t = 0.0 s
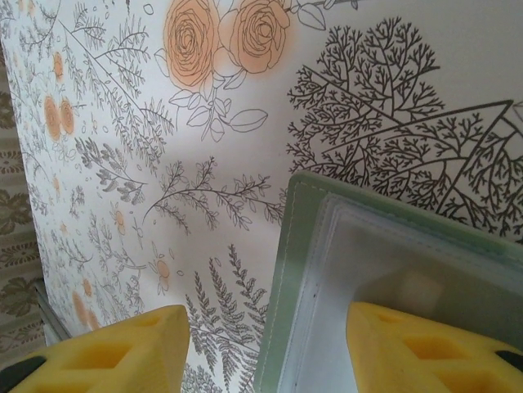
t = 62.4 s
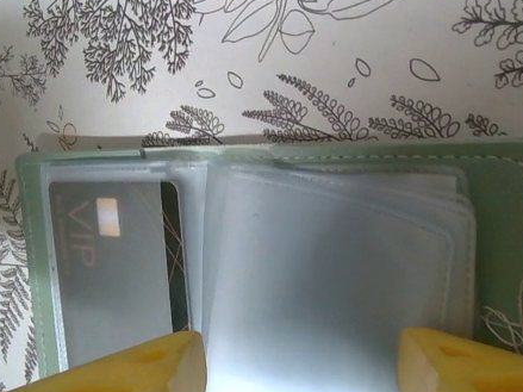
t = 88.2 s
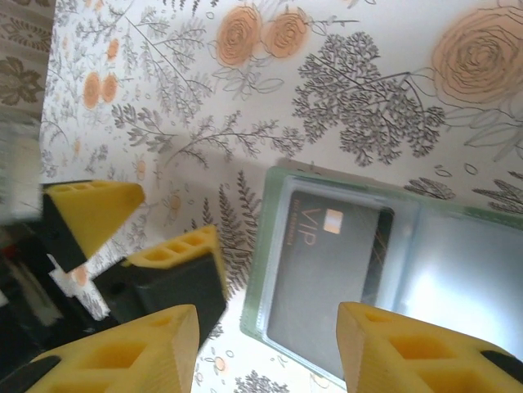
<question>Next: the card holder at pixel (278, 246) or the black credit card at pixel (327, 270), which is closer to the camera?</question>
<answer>black credit card</answer>
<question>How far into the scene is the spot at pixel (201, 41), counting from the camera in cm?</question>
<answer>23.7</answer>
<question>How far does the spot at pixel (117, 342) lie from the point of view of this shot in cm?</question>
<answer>7.0</answer>
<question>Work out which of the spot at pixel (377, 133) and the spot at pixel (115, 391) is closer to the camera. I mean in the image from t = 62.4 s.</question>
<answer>spot at pixel (115, 391)</answer>
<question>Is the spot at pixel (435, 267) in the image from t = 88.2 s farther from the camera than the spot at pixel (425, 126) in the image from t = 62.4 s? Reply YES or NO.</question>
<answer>YES</answer>
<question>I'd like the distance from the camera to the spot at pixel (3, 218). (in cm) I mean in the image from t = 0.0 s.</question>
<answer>45.5</answer>
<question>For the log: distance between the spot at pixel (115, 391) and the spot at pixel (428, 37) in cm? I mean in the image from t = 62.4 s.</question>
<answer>8.3</answer>
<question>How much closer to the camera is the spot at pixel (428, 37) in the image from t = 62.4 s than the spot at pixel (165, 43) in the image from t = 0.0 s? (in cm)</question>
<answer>6.1</answer>
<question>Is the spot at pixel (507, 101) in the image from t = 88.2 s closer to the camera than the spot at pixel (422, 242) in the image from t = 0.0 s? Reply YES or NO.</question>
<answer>NO</answer>
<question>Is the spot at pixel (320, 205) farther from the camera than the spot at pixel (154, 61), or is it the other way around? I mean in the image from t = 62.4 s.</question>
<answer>spot at pixel (154, 61)</answer>
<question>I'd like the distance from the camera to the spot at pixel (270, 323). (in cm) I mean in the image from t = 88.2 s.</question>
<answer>19.2</answer>
